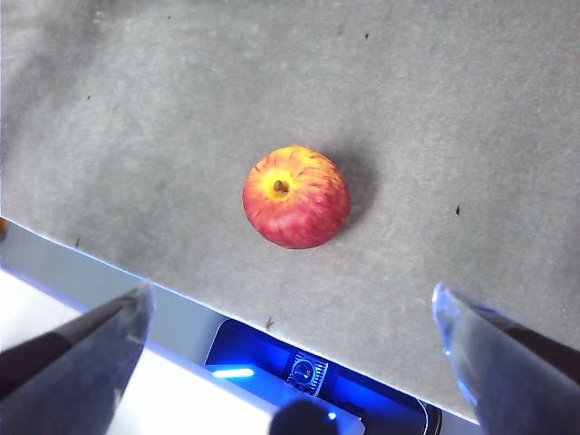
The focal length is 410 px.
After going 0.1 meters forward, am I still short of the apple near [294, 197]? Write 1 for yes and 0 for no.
1

